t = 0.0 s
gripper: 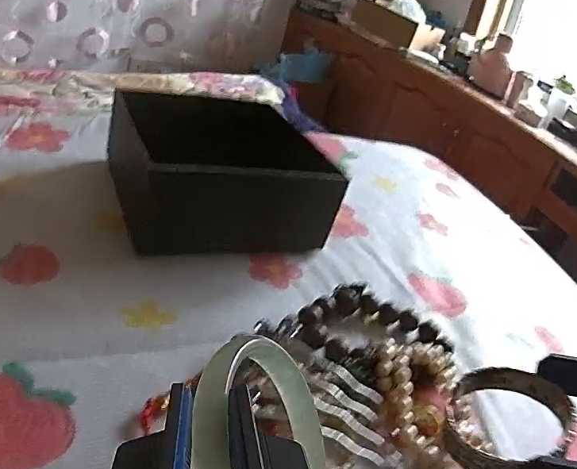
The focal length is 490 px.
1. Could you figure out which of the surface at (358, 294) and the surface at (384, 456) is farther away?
the surface at (358, 294)
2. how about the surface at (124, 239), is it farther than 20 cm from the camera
yes
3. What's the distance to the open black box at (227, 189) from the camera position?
26.0 cm
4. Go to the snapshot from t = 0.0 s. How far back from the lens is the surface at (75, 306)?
21.8 cm
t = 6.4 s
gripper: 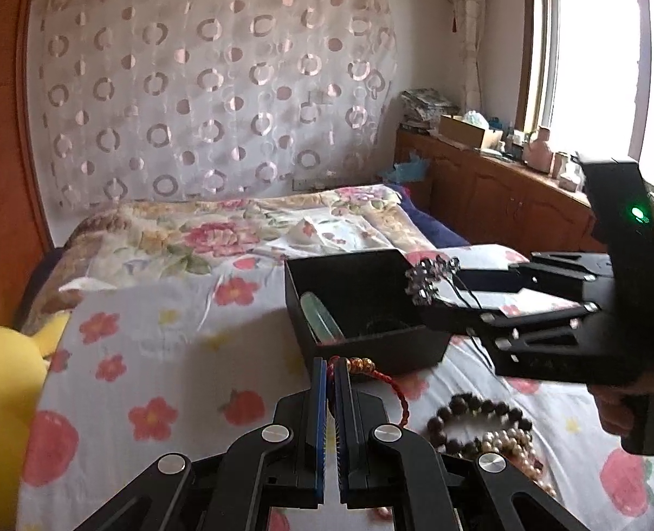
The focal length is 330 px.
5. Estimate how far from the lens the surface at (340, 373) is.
10.8 cm
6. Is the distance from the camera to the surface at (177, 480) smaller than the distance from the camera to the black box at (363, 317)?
yes
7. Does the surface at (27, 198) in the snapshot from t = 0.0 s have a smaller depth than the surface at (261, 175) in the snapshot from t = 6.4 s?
yes
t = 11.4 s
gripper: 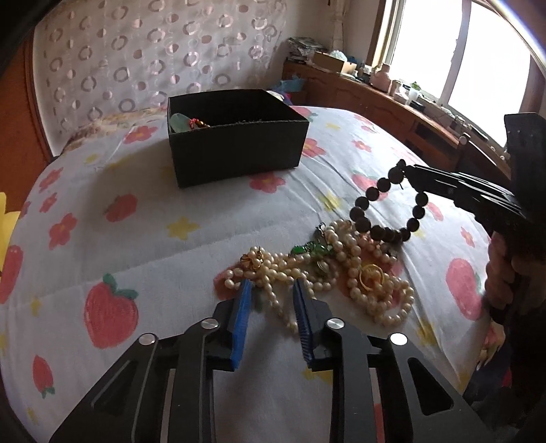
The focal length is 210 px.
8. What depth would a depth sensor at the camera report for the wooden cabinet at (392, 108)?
101.6 cm
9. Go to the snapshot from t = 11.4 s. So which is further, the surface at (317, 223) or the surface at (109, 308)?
the surface at (317, 223)
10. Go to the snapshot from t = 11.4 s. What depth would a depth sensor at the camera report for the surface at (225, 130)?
15.0 cm
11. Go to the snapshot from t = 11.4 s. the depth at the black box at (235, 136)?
16.0 cm
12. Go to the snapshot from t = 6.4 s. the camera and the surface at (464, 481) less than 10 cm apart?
yes
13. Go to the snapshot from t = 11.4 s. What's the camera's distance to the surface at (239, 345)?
7.4 cm
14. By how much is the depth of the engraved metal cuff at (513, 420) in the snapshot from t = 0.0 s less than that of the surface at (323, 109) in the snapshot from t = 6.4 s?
171.9 cm
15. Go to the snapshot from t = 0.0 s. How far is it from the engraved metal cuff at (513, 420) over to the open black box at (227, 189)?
21.0 cm
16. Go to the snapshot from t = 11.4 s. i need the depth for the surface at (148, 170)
19.1 cm
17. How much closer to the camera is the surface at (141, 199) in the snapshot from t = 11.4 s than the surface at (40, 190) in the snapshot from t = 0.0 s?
12.5 cm
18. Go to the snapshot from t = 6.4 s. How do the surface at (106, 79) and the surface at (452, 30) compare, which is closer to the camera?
the surface at (106, 79)
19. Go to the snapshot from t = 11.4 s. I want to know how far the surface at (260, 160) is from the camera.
19.1 cm
